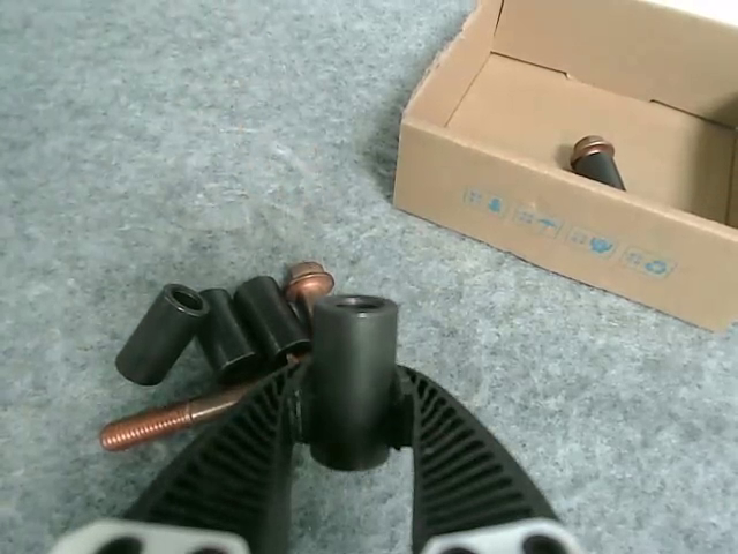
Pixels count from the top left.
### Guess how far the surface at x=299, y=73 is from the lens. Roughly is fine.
Around 30 cm.

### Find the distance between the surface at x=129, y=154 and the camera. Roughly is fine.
Around 25 cm.

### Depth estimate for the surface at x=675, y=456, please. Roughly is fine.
Around 18 cm.

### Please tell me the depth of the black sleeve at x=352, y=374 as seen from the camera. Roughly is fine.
Around 11 cm.

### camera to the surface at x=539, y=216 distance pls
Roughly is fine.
Around 21 cm.

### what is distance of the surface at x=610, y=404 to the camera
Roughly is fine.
Around 19 cm.

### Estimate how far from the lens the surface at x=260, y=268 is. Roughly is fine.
Around 22 cm.

